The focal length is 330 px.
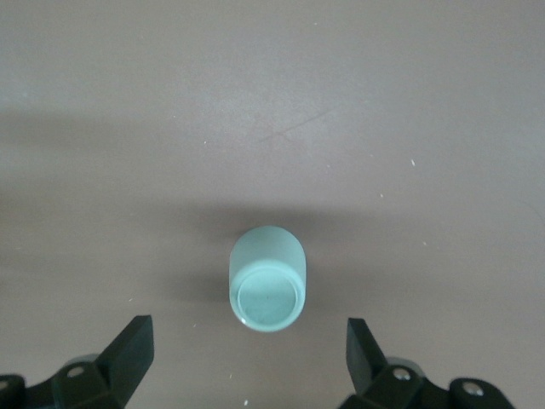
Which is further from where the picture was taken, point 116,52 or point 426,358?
point 426,358

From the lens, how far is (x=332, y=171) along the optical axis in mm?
314

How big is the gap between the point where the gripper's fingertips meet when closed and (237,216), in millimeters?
166

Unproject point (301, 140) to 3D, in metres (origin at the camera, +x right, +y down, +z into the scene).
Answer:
(0.026, -0.062, 0.311)

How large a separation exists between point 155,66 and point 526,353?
1.525 ft

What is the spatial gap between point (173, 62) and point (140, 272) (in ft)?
0.670

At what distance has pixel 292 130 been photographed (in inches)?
12.19

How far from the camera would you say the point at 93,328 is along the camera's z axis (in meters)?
0.337

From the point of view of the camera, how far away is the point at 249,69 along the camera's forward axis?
303 mm

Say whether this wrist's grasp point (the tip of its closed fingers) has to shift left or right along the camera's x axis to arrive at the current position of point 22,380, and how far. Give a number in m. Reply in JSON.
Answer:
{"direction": "left", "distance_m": 0.082}

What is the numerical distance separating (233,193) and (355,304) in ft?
0.539

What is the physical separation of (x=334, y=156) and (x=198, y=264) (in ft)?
0.554

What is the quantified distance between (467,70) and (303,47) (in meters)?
0.153

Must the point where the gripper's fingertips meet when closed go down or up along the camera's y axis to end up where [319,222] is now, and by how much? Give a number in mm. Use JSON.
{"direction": "up", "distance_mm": 43}

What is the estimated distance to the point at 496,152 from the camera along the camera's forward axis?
31.0 centimetres

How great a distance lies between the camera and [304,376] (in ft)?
1.120

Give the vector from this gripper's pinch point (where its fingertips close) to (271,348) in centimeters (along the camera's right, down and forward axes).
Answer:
(0.7, 8.6, 17.4)

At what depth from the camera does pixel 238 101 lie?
307 mm

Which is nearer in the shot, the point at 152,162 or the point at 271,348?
the point at 152,162

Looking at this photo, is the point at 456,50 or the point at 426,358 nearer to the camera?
the point at 456,50

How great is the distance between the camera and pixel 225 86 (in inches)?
12.01

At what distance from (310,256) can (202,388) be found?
182mm

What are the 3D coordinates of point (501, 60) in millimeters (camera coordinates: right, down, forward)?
(208, -133, 300)

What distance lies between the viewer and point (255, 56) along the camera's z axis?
0.988ft

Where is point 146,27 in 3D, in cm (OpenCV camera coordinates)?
(-11.8, -16.3, 29.9)
